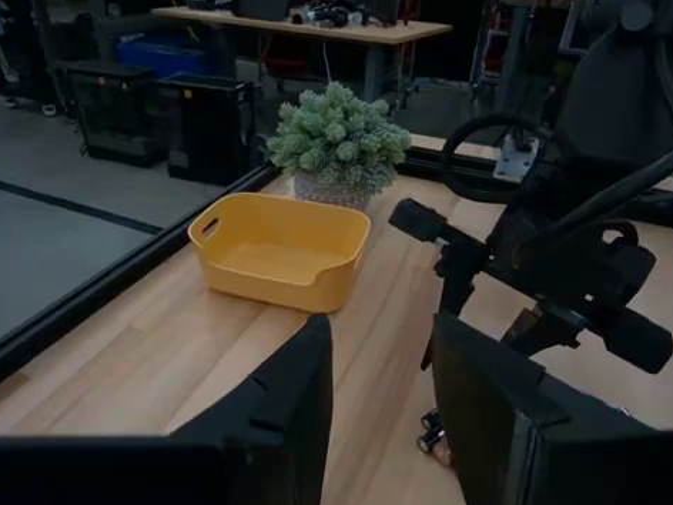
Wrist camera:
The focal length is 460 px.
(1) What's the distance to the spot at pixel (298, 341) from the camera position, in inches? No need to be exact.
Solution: Close to 4 in.
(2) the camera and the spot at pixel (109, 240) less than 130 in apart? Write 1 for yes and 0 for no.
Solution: 1
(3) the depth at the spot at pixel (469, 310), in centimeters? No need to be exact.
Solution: 42 cm or so.
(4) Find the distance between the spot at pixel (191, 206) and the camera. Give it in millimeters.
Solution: Roughly 2359 mm.
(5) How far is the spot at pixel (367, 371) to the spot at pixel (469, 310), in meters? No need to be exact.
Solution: The distance is about 0.12 m.
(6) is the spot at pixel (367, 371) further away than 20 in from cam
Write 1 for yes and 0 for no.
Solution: 0
